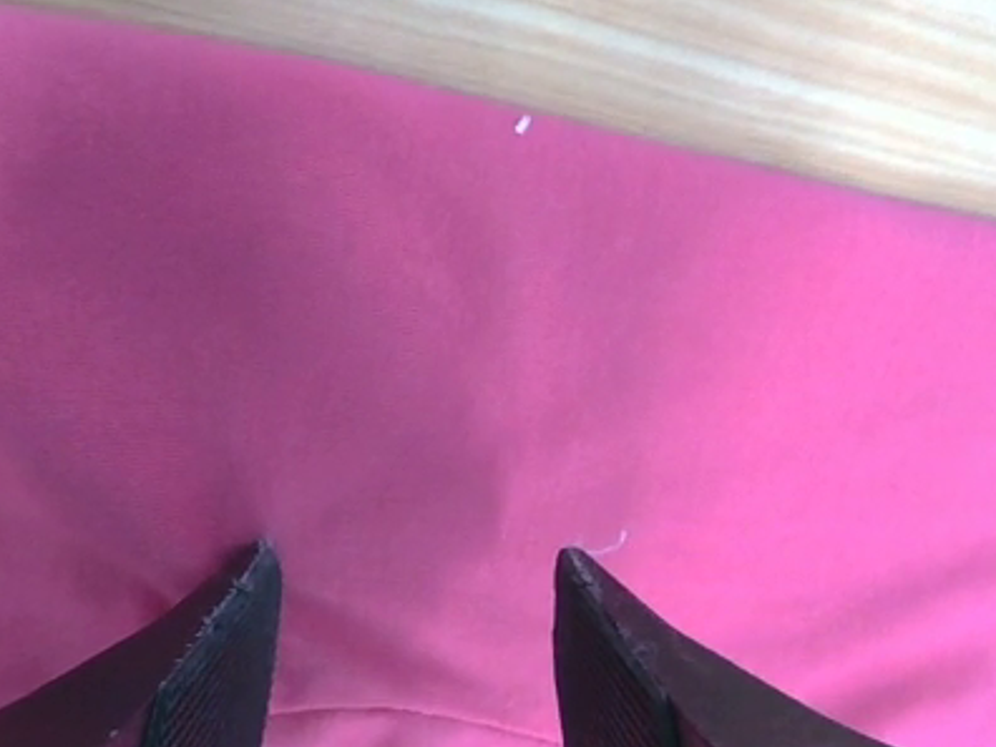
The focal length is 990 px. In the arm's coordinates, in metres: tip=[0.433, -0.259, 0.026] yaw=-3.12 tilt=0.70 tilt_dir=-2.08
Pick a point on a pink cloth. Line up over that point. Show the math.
Pink cloth: pixel (3, 313)
Going straight down, the gripper lands at: (382, 550)
Error right in the image ≈ -0.053 m
Error up in the image ≈ 0.042 m
Image right, in the arm's axes = (cos(yaw), sin(yaw)) = (cos(-3.12), sin(-3.12)) = (-1.000, -0.022)
Image up, in the arm's axes = (-sin(yaw), cos(yaw)) = (0.022, -1.000)
Move = error right × image right + error up × image up = -0.053 × (-1.000, -0.022) + 0.042 × (0.022, -1.000) = (0.054, -0.041) m
New position = tip + move = (0.433, -0.259) + (0.054, -0.041) = (0.487, -0.300) m
Length of the move = √(0.054² + (-0.041)²) = 0.068 m
Lined up already (within 0.02 m)? 0.068 ≥ 0.02, so no
